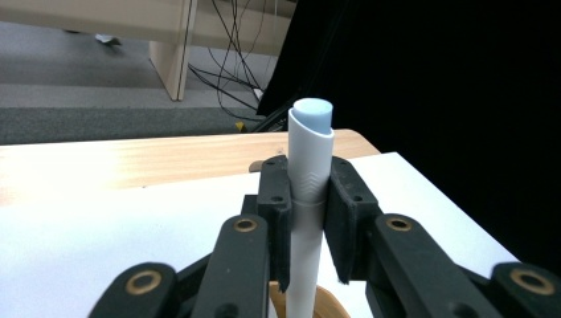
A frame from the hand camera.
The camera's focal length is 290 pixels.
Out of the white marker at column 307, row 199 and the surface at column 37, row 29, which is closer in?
white marker at column 307, row 199
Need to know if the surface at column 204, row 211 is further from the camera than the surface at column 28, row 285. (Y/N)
Y.
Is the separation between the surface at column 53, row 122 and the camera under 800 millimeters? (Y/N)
N.
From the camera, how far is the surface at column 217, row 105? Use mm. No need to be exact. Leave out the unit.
1758
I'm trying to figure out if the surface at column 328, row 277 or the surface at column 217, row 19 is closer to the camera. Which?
surface at column 328, row 277
